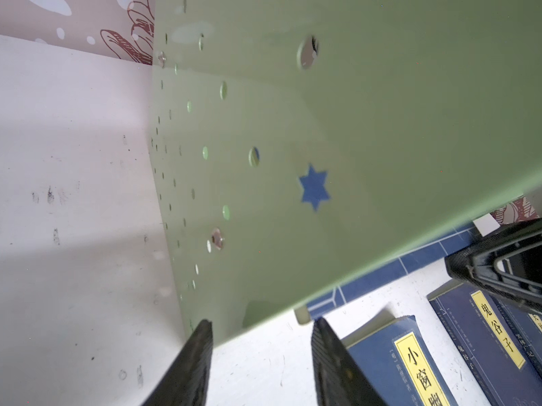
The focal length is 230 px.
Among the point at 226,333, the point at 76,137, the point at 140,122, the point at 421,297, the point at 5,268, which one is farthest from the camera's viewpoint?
the point at 421,297

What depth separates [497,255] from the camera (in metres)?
0.163

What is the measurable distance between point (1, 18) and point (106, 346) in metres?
0.362

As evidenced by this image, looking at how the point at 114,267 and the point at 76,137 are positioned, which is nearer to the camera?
the point at 114,267

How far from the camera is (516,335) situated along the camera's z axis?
353 mm

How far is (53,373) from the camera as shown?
0.445 ft

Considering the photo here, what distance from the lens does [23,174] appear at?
18.3 cm

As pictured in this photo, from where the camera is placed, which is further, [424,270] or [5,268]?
[424,270]

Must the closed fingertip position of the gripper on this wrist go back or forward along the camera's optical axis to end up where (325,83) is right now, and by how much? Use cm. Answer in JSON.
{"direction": "back", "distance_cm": 5.0}

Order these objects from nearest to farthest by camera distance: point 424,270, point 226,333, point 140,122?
point 226,333 < point 140,122 < point 424,270

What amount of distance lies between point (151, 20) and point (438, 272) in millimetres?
555

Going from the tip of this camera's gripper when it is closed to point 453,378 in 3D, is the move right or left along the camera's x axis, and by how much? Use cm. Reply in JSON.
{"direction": "right", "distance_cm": 21.3}

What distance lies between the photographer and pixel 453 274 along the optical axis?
7.07 inches

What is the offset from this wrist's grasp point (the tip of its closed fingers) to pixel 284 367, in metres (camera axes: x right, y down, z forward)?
(0.015, 0.082, 0.103)

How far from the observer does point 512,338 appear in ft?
1.141

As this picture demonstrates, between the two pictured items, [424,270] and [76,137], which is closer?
[76,137]

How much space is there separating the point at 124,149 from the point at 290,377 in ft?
0.858

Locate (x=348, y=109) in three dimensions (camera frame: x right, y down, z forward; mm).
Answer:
(14, -16, 42)

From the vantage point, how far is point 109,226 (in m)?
0.193

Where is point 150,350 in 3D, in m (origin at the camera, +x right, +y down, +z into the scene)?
(-0.087, 0.099, 0.163)

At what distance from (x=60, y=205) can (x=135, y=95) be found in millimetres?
167

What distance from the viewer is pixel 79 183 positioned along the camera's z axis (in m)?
0.200

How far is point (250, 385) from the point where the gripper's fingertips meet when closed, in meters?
0.119

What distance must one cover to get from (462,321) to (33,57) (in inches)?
24.27

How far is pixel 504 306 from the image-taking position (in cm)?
37.3

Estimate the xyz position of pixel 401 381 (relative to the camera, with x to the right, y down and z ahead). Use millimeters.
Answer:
(125, 161, 229)

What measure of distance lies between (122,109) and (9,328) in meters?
0.221
